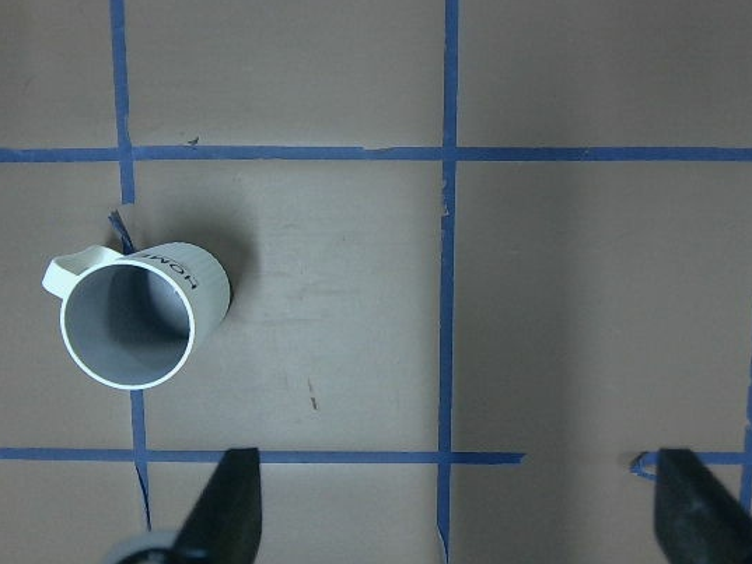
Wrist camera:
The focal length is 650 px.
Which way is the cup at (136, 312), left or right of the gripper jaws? Left.
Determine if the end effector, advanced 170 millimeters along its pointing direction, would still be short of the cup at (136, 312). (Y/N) Y.
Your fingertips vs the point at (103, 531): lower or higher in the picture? Higher.
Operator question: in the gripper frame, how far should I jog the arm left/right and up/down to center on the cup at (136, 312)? Left 214 millimeters, down 39 millimeters.
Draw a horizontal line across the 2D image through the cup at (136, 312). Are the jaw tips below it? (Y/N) Y.
